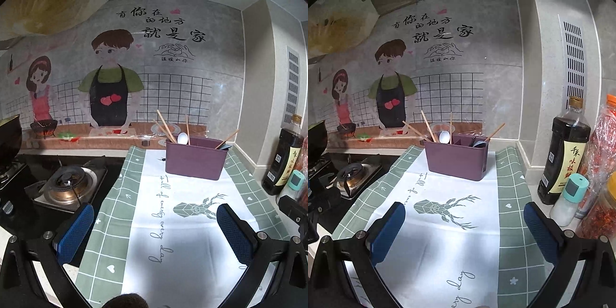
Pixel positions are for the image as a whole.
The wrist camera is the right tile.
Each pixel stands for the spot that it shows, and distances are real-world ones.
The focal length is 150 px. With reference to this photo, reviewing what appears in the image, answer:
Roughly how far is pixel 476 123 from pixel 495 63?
241 mm

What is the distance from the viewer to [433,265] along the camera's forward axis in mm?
198

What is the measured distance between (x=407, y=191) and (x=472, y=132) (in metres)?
0.331

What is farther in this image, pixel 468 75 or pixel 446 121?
pixel 446 121

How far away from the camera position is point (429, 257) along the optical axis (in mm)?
213

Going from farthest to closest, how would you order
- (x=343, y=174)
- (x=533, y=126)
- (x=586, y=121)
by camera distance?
(x=343, y=174)
(x=533, y=126)
(x=586, y=121)

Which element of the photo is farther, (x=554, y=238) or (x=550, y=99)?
(x=550, y=99)

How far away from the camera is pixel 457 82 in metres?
0.492

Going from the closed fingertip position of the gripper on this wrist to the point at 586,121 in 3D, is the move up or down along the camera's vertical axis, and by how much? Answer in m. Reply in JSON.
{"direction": "up", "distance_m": 0.115}

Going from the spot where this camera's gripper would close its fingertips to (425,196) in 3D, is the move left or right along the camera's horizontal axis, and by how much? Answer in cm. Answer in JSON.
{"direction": "left", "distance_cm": 9.9}

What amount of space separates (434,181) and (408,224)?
0.558 feet

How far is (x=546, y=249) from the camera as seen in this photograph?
0.202ft

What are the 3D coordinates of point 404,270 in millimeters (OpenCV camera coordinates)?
(-104, 205, 184)

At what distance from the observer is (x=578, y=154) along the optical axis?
24.1 cm

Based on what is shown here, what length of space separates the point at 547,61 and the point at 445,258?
47.0 centimetres

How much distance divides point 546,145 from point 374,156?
1.848 feet

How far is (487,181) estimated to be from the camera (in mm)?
416

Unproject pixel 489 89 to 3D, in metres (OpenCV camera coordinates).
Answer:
(0.096, -0.234, 0.486)

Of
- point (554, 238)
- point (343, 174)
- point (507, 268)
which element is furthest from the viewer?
point (343, 174)

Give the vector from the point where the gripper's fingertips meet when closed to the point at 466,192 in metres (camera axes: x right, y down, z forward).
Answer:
(0.008, 0.059, 0.253)

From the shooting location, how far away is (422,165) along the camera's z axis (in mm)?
501

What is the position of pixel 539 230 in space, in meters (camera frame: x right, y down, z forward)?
(0.050, 0.049, 0.075)

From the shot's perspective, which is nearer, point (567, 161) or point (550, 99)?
point (567, 161)

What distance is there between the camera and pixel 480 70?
458 millimetres

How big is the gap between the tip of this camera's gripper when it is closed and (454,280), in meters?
0.171

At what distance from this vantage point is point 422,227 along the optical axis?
273 mm

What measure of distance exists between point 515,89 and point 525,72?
0.254ft
